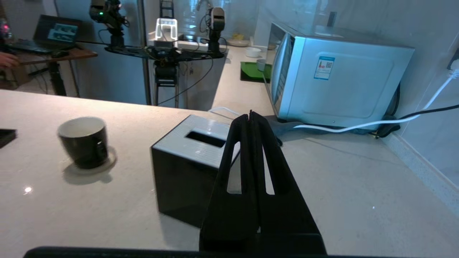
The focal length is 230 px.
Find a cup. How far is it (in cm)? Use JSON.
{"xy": [84, 141], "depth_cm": 46.7}
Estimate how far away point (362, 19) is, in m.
1.03
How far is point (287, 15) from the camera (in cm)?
166.8
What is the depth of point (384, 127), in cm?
73.0
